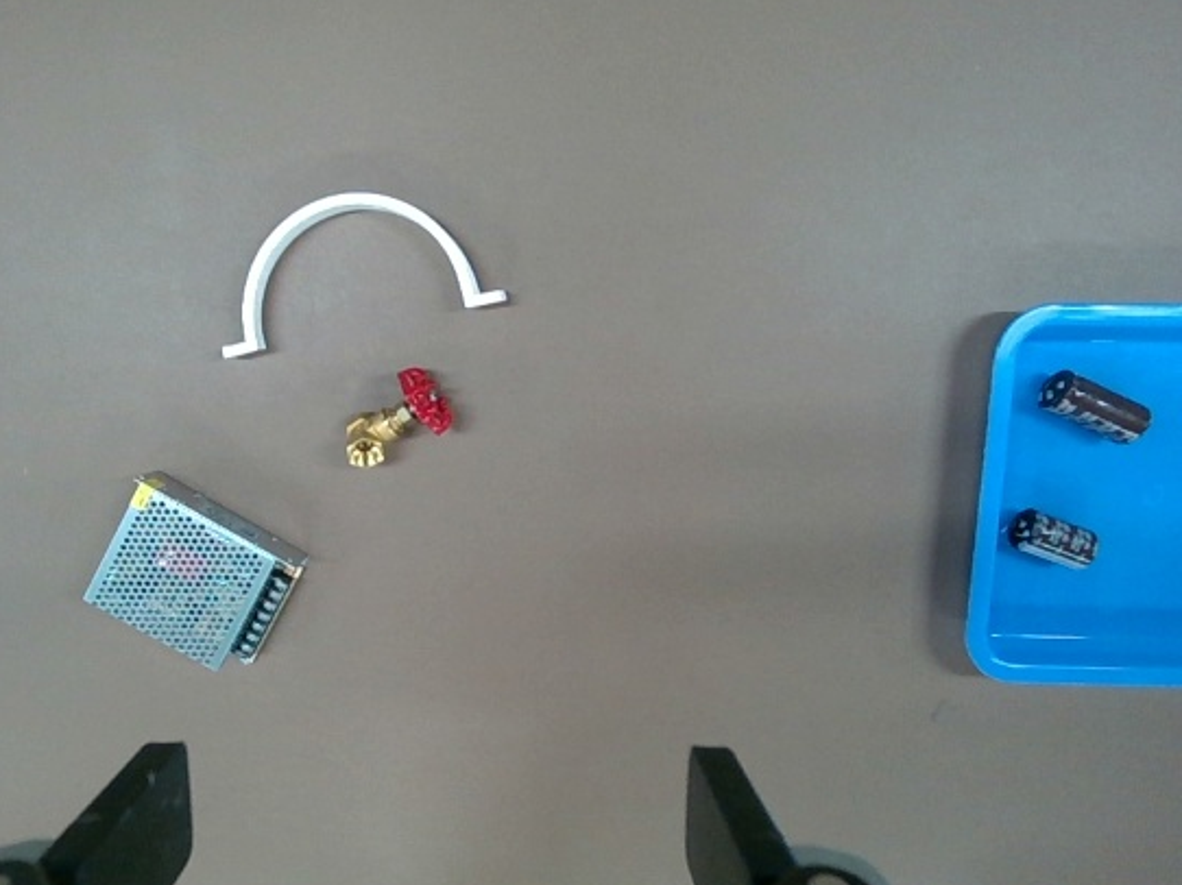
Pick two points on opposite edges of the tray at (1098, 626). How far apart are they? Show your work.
Real size ≈ 26.3 cm
Opposite edges: (1074, 306), (1074, 683)
Size in the image = 683 - 306 = 377 px
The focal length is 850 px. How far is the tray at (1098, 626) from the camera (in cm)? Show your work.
Depth = focal length * real size / size in the image = 850 * 26.3 / 377 = 59.3 cm
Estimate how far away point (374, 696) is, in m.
0.647
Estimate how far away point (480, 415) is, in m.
0.610
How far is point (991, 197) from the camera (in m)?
0.574
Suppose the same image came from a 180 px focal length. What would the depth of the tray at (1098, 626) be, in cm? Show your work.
Depth = focal length * real size / size in the image = 180 * 26.3 / 377 = 12.6 cm
